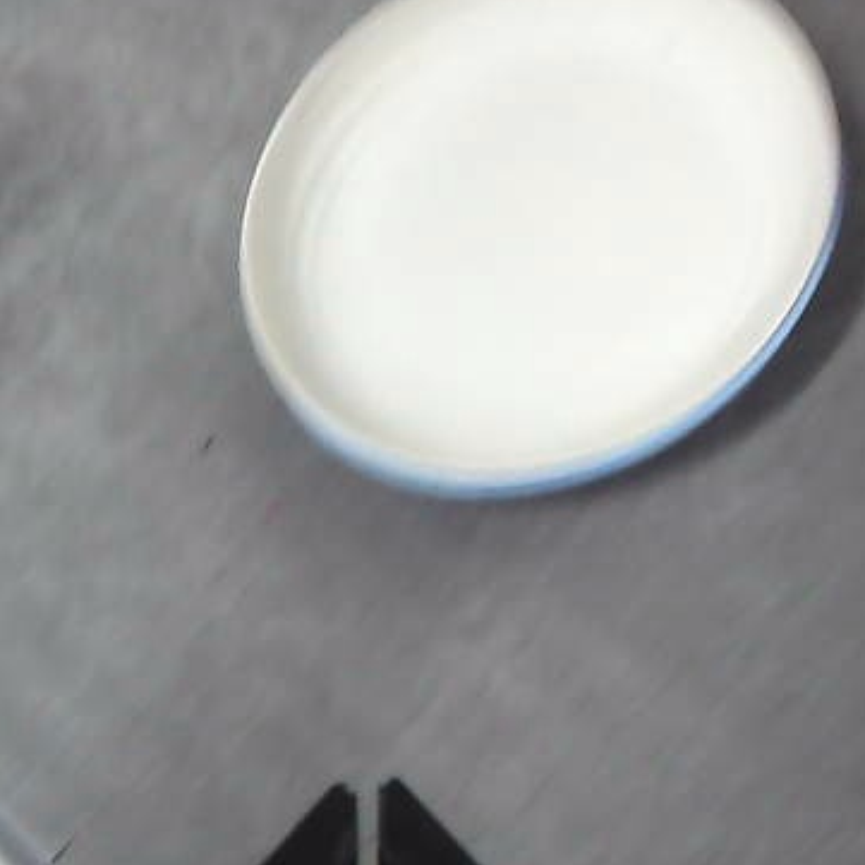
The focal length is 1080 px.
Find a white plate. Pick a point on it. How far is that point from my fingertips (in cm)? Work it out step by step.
Where the fingertips would meet: pixel (370, 819), depth ≈ 12.3 cm
White plate: pixel (540, 221), depth ≈ 39.8 cm
Forward = object depth - fingertip depth = 39.8 - 12.3 = 27.5 cm
Right of the fingertips ≈ 6.5 cm
Down from the fingertips ≈ -15.4 cm
Straight-line distance = sqrt(forward^2 + right^2 + down^2) = sqrt(27.5^2 + 6.5^2 + (-15.4)^2) = 32.2 cm
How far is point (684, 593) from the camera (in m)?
0.336
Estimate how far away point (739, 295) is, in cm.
35.5
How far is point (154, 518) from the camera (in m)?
0.418
